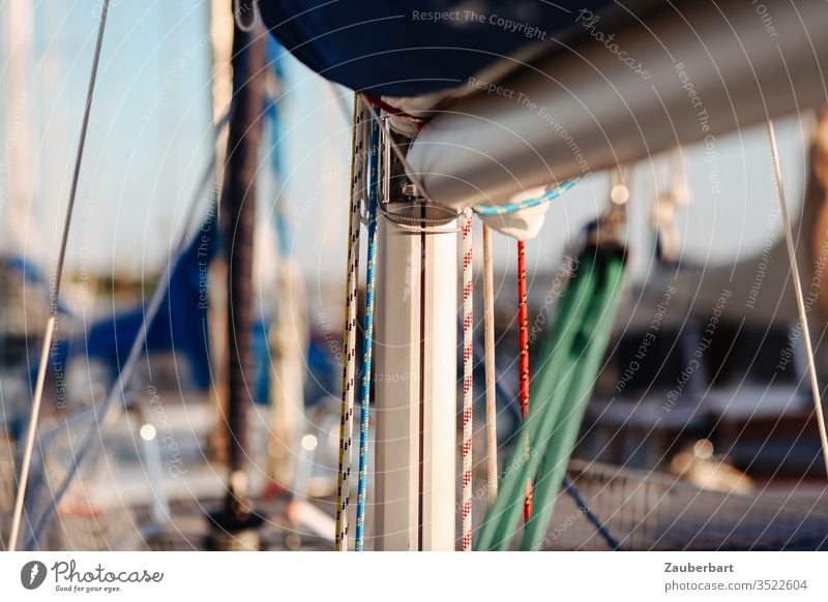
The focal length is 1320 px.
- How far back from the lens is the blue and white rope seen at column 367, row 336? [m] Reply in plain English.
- From where the picture was taken, the blue and white rope seen at column 367, row 336 is about 1.57 m away.
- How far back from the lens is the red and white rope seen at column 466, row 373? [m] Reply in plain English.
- From where the picture was taken, the red and white rope seen at column 466, row 373 is about 1.59 m away.
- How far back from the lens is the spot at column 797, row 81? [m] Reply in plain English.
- From where the picture was taken, the spot at column 797, row 81 is about 1.17 m away.
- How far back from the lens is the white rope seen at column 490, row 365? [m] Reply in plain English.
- From where the picture was taken, the white rope seen at column 490, row 365 is about 1.73 m away.
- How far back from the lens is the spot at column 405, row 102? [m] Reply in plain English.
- From where the picture was taken, the spot at column 405, row 102 is about 1.52 m away.
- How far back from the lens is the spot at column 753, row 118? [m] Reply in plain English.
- From where the picture was taken, the spot at column 753, row 118 is about 1.21 m away.
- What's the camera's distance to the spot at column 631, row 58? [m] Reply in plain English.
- Seen from the camera, the spot at column 631, row 58 lies at a depth of 1.25 m.
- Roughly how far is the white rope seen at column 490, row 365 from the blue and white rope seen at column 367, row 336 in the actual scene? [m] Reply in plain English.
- The Euclidean distance from the white rope seen at column 490, row 365 to the blue and white rope seen at column 367, row 336 measures 0.23 m.
